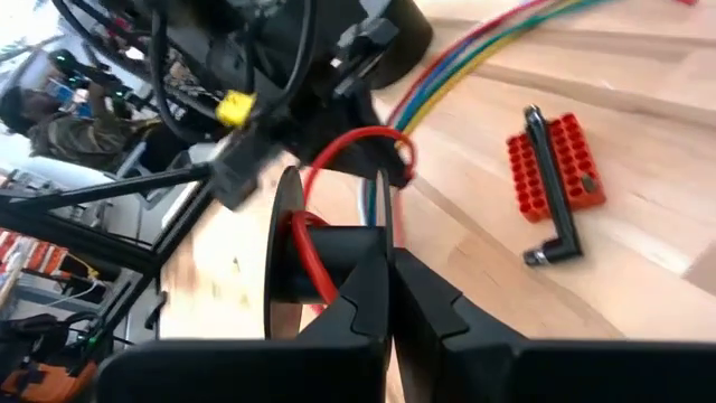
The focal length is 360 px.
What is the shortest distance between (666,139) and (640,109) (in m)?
0.028

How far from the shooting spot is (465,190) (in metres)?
0.283

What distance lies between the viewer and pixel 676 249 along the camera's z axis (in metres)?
0.178

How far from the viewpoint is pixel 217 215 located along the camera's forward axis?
1.987 ft

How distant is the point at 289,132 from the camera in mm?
227

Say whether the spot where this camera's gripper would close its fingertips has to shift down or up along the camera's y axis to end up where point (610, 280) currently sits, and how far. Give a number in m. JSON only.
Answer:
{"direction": "down", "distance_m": 0.025}

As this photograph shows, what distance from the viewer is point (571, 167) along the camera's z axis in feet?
0.720

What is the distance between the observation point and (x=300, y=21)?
0.197 m

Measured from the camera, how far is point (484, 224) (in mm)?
257

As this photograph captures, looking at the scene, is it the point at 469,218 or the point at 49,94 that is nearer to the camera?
the point at 469,218

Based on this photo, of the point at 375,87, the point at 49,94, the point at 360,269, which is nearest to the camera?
the point at 360,269

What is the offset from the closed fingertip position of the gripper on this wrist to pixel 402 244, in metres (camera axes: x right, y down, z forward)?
(0.027, 0.019, 0.191)

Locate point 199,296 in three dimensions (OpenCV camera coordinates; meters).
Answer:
(-0.220, 0.137, 0.508)

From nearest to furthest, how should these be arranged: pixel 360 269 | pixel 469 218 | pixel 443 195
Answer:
pixel 360 269 → pixel 469 218 → pixel 443 195

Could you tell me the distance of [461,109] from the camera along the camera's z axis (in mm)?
329

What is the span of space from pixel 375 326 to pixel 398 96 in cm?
37.4

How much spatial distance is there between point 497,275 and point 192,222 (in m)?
0.575

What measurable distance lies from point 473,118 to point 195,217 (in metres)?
0.530

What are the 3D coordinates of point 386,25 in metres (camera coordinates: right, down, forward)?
(0.022, -0.128, 0.268)

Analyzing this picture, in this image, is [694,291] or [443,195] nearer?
[694,291]

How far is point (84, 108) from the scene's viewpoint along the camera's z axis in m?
2.095

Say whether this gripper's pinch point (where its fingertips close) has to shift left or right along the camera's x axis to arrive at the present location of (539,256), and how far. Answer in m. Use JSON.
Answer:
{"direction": "right", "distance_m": 0.095}

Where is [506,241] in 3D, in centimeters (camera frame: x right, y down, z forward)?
(9.9, 2.8, 24.1)

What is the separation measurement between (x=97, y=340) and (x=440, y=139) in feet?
2.423

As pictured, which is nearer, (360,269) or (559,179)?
(360,269)

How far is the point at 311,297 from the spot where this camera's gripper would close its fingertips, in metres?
0.029

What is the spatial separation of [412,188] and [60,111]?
8.386ft
